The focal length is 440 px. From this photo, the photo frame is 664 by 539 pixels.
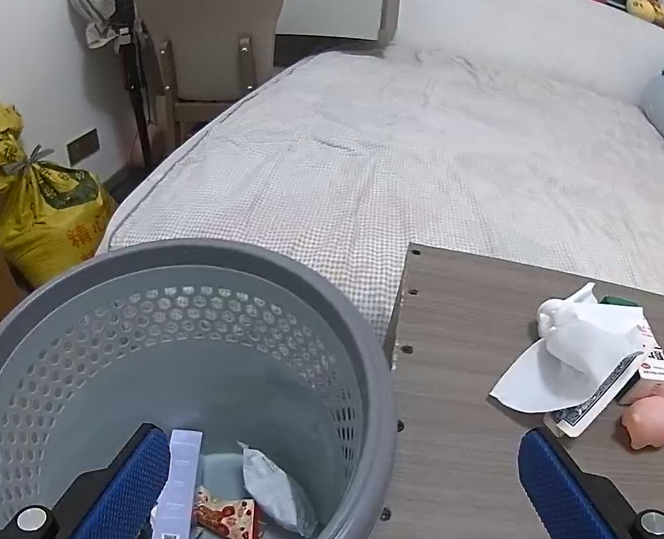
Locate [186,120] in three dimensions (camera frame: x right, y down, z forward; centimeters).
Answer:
(-47.4, -49.2, 132.2)

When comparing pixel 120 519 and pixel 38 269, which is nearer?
pixel 120 519

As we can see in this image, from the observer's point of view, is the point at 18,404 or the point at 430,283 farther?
the point at 430,283

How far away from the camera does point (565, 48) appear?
4.685 ft

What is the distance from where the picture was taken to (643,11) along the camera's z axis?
131.6 centimetres

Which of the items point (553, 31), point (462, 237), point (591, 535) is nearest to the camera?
point (591, 535)

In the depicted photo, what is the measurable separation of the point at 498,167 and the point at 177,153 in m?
0.58

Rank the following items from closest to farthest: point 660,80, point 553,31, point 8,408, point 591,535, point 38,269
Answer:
point 591,535, point 8,408, point 38,269, point 660,80, point 553,31

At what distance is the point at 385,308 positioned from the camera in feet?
1.52

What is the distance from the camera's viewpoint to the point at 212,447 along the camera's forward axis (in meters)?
0.42

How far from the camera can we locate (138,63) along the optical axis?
1.25 m

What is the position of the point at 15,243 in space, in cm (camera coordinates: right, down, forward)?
(-90.7, -9.5, 101.6)

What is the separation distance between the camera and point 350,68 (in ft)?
3.89

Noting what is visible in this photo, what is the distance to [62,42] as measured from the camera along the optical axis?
1.13 m

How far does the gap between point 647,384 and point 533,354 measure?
85 mm

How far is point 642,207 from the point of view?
0.69 m

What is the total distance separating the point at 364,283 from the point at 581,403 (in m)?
0.30

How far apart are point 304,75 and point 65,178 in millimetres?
733

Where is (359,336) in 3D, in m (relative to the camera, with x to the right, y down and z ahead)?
(0.015, 0.037, 0.236)

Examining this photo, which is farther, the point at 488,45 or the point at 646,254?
the point at 488,45

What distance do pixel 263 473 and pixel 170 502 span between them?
9.4 centimetres

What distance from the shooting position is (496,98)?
110.2cm

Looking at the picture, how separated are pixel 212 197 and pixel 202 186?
0.132 feet
